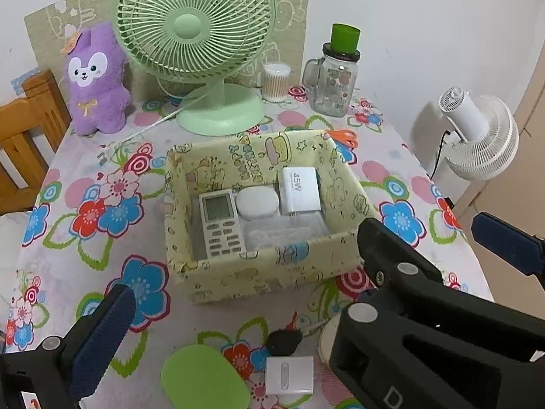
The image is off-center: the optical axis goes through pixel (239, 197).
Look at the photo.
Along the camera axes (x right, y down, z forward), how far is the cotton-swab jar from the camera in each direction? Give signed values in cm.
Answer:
[6.7, -25.7, 49.3]
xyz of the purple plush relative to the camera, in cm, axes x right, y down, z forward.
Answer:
[-27.3, -24.0, 39.8]
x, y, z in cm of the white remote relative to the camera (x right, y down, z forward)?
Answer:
[-2.8, 1.4, 31.7]
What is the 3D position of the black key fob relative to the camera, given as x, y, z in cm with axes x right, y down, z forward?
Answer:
[4.2, 13.8, 25.5]
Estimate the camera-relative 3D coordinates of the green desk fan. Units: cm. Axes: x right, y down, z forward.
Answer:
[-5.7, -21.6, 27.9]
